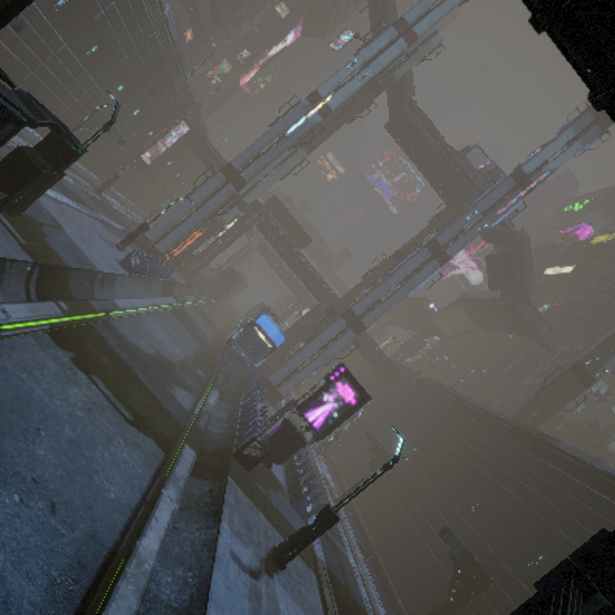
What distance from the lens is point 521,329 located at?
60.6 m

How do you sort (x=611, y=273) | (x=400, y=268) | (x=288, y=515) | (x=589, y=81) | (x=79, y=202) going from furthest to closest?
(x=611, y=273), (x=400, y=268), (x=79, y=202), (x=288, y=515), (x=589, y=81)

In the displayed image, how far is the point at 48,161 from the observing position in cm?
1571

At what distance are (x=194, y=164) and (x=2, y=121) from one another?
64251 mm

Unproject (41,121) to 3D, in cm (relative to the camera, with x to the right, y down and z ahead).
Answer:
(-717, -496, 1290)

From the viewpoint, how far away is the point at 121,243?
31.3 meters

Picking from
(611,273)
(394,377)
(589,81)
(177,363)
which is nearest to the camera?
(589,81)

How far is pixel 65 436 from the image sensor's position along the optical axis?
40.1 feet

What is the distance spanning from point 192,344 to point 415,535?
20278 millimetres

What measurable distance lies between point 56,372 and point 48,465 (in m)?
4.26

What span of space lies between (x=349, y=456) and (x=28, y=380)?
43.3 meters

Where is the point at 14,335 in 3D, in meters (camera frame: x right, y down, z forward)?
(-8.37, 0.81, 13.46)

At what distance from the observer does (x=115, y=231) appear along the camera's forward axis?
117 feet

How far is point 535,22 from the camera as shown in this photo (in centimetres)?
696

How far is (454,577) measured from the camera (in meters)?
25.6

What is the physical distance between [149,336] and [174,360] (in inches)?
82.7

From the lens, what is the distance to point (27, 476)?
9.81m

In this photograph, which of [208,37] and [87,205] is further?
[208,37]

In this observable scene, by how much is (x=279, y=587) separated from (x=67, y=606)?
24.7 ft

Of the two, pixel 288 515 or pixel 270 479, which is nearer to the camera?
pixel 288 515

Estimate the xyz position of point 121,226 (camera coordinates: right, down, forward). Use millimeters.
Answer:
(-15487, -6596, 40104)

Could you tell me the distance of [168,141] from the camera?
185ft

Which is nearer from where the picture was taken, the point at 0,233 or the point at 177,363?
the point at 0,233
